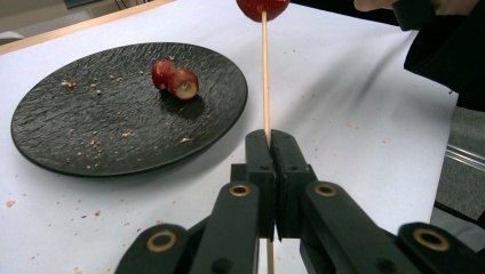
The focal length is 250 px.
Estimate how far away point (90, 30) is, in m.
0.390
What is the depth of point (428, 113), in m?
0.255
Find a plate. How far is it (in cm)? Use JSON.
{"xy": [86, 131], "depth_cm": 21.3}
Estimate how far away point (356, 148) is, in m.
0.220
